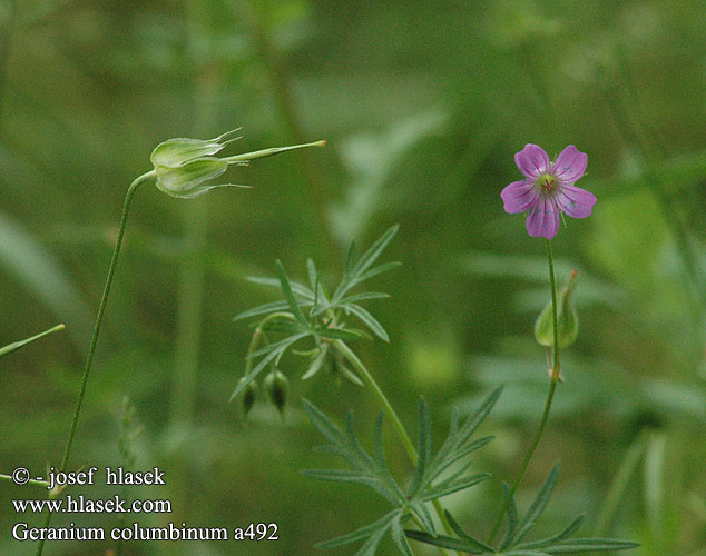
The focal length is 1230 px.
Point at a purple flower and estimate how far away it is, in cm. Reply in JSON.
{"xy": [548, 189], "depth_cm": 21.4}
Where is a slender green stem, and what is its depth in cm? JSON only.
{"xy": [546, 406], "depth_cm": 20.6}
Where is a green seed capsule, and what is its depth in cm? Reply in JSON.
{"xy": [561, 319], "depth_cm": 22.4}
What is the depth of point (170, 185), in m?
0.21
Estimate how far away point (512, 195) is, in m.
0.21
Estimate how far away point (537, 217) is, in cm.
20.9
